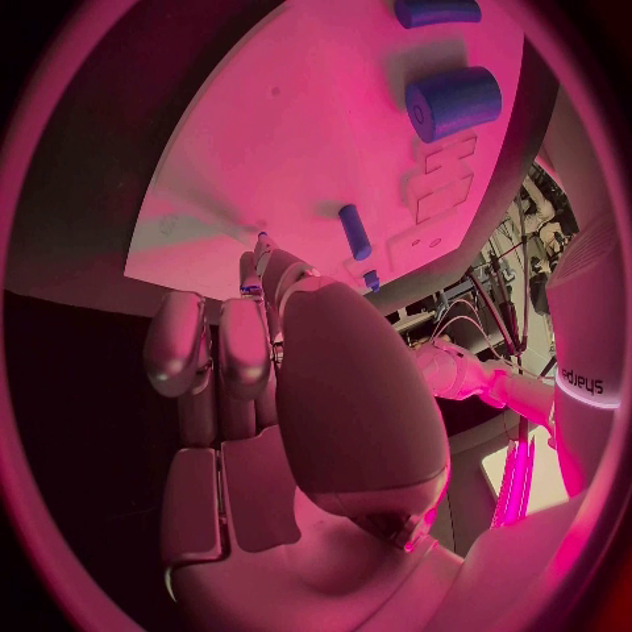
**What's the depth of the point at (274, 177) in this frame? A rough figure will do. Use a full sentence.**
The point at (274, 177) lies at roughly 11cm from the camera.

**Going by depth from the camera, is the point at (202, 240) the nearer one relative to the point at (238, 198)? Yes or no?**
no

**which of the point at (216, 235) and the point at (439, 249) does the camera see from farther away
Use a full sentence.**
Ranking the point at (216, 235) and the point at (439, 249) by depth, the farther comes out as the point at (439, 249).

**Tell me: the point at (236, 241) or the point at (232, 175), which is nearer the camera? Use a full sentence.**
Of the point at (236, 241) and the point at (232, 175), the one in front from the camera's view is the point at (232, 175).

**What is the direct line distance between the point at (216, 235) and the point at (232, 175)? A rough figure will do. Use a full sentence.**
As the crow flies, the point at (216, 235) to the point at (232, 175) is 6cm.

